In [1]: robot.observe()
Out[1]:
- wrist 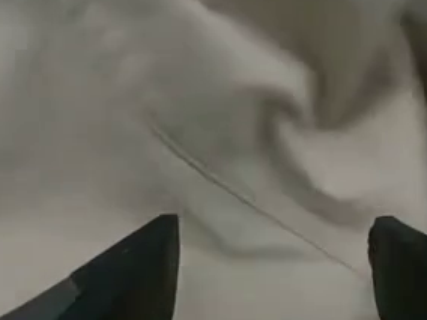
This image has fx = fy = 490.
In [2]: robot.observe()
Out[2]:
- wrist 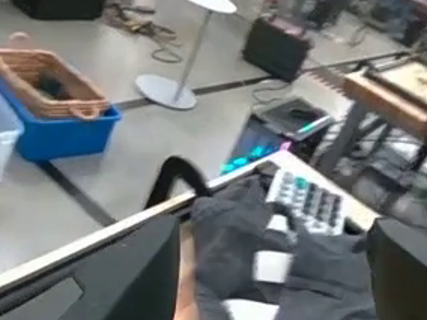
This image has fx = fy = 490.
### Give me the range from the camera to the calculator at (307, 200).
About 30.9 inches.

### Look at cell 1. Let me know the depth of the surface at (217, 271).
About 10.3 inches.

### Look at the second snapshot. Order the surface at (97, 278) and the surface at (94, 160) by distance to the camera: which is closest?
The surface at (97, 278).

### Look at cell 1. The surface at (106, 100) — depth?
About 9.7 inches.

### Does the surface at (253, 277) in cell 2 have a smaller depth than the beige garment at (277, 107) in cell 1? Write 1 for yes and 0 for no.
0

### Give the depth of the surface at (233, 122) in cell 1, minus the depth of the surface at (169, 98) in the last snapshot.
-107.5 inches.

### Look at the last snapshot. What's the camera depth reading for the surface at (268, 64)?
About 159.9 inches.

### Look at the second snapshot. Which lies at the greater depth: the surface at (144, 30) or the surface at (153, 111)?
The surface at (144, 30).

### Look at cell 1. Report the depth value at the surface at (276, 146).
About 9.3 inches.

